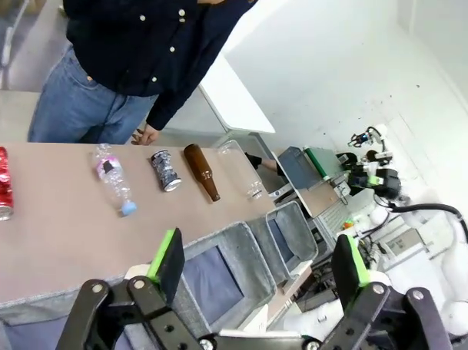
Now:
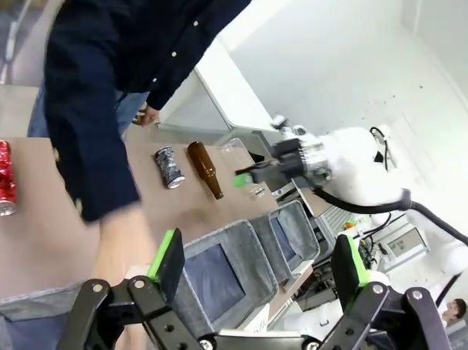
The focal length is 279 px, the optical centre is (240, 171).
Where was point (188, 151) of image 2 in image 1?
[184, 154]
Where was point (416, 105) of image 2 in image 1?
[413, 104]
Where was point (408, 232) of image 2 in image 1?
[407, 231]
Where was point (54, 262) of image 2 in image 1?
[52, 266]
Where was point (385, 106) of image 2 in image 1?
[382, 105]
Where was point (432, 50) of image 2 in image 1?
[428, 49]
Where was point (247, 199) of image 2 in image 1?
[244, 201]
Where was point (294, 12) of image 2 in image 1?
[290, 13]
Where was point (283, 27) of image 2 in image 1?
[279, 28]
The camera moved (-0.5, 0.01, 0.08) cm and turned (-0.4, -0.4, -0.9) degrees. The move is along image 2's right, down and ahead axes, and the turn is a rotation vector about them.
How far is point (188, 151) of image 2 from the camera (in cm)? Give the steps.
Same point in image 1: (184, 154)
Lens distortion: small
With the camera's turn undone = (184, 154) rotated by (0.4, 0.4, 0.9) degrees = (186, 151)
Disparity in x = 186 - 188 = -2 px, too small to triangulate
Depth by eye ≈ 87.3 cm
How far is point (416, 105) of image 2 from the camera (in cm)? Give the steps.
Same point in image 1: (413, 104)
Lens distortion: too large to triangulate
Depth by eye ≈ 271.7 cm
